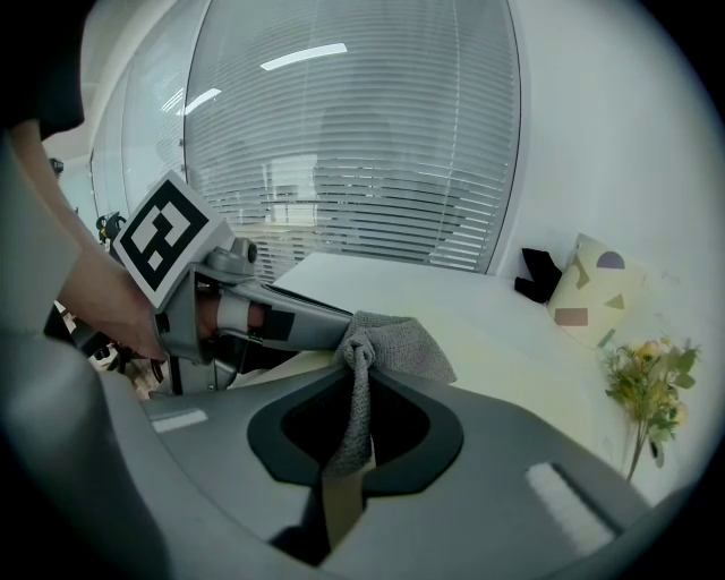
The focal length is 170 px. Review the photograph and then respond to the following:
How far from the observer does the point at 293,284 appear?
329mm

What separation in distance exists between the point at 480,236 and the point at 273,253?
66.5 cm

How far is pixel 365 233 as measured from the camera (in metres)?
0.48

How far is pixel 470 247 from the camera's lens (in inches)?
16.76

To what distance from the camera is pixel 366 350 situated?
0.11m

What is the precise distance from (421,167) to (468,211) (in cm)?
16.5

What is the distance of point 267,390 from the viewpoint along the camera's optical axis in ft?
0.22

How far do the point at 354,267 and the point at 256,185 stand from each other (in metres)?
0.41

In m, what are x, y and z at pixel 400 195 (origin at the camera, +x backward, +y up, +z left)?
(-0.407, 0.228, -0.104)

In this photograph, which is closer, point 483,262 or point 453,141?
point 453,141

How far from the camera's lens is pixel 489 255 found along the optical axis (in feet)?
1.31

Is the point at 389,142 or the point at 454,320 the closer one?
the point at 454,320

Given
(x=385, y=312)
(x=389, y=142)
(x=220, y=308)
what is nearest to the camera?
(x=220, y=308)

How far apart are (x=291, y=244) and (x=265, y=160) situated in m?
0.27

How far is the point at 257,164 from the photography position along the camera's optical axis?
41.2 centimetres

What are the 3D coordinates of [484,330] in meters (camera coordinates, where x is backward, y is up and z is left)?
(-0.237, -0.075, -0.200)

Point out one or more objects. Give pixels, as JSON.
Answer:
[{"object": "cloth", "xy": [394, 346]}]

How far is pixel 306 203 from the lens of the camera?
460mm
